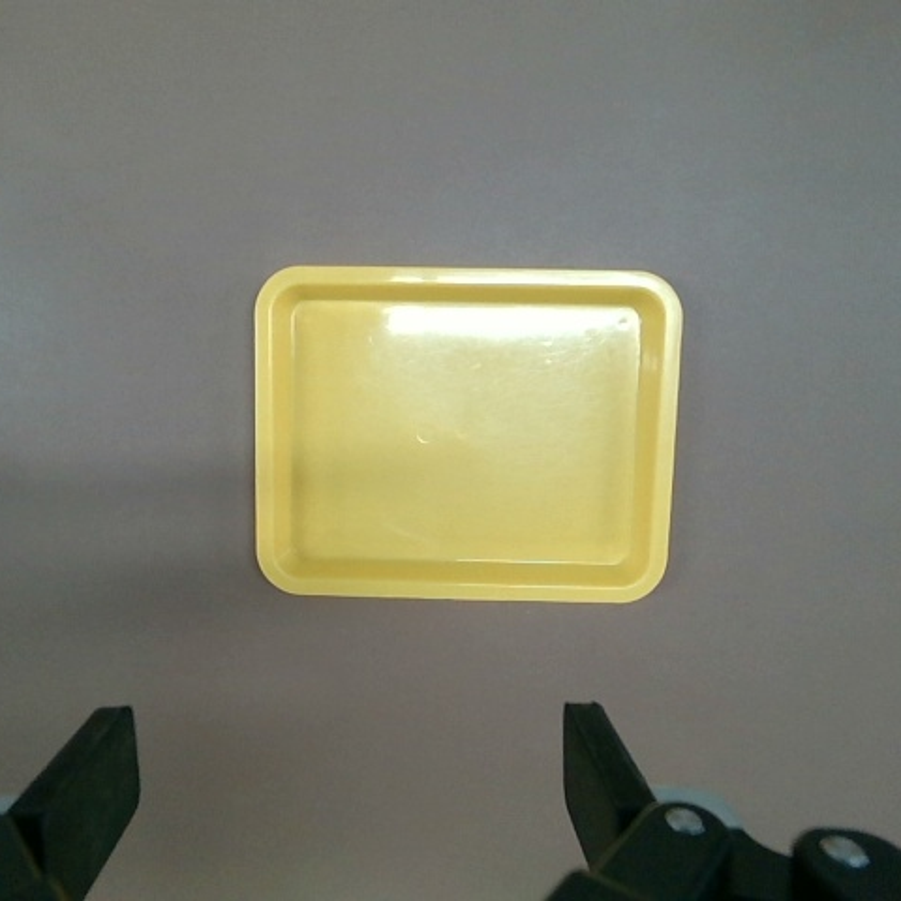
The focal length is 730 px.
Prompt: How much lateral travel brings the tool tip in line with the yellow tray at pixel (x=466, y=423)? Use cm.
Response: Right: 7.1 centimetres.

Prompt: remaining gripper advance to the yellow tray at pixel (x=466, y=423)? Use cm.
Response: Roughly 44.2 centimetres.

